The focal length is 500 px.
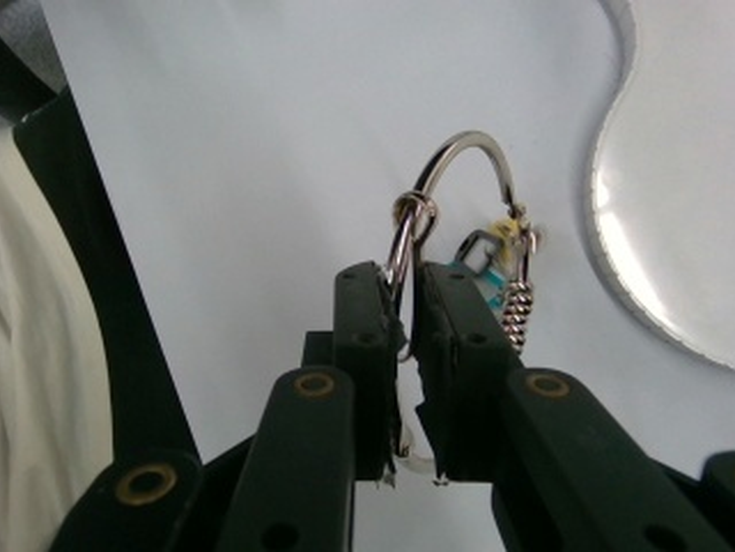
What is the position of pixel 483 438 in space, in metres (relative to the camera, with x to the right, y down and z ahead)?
(0.019, 0.026, 0.082)

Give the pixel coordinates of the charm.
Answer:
[497, 270]

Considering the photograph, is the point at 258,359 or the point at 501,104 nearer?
the point at 501,104

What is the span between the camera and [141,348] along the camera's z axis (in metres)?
0.37

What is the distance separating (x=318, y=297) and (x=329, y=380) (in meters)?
0.20

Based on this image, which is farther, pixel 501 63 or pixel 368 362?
pixel 501 63

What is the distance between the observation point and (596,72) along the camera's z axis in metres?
0.25

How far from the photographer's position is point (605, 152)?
235 mm

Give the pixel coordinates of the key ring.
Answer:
(467, 136)

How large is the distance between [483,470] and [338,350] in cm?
3.1

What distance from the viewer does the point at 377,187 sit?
0.27 metres

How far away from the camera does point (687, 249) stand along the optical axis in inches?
8.88

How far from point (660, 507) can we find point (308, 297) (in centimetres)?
23.0

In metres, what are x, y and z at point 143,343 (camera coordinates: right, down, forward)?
(-0.166, 0.050, 0.366)

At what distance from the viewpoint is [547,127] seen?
0.825 feet

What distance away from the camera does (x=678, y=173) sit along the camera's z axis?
0.23 meters

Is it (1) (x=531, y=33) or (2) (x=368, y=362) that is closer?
(2) (x=368, y=362)

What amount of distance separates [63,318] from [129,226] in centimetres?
12.5

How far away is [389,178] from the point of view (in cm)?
26.7
